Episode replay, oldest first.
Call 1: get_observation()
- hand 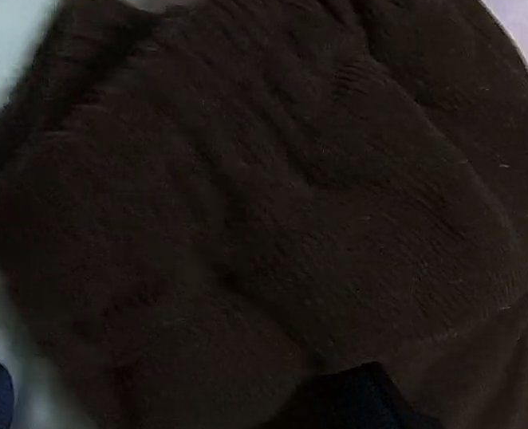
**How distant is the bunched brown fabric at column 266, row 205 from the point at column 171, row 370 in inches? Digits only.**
1.6

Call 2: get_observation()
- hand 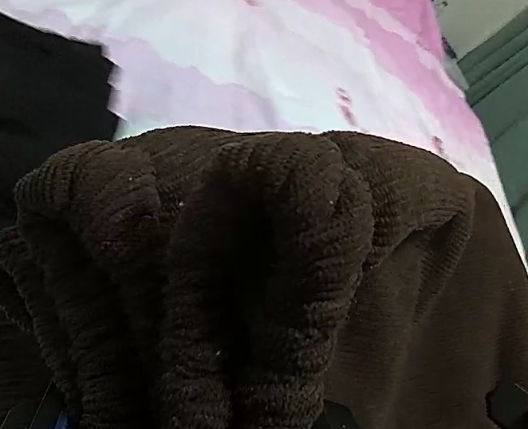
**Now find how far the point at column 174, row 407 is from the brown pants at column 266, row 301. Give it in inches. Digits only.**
1.0

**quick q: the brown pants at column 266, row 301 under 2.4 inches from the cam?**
no

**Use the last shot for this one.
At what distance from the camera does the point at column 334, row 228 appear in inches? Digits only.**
3.2

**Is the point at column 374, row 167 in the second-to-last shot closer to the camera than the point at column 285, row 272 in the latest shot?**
no

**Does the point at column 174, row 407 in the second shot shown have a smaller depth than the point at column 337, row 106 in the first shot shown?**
yes

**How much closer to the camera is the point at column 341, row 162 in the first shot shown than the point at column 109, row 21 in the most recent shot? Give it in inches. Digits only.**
18.1

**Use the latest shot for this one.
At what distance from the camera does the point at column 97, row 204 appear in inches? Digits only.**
3.4

